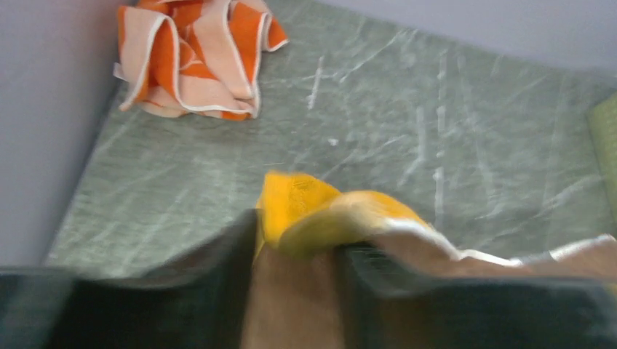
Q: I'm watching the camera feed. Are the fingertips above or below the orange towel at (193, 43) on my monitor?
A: In the picture, the fingertips are below the orange towel at (193, 43).
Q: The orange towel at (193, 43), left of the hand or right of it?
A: Left, no doubt.
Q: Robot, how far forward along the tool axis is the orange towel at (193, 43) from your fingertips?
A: Roughly 347 millimeters.
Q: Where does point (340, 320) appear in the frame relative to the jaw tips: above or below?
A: In the frame, point (340, 320) is below the jaw tips.
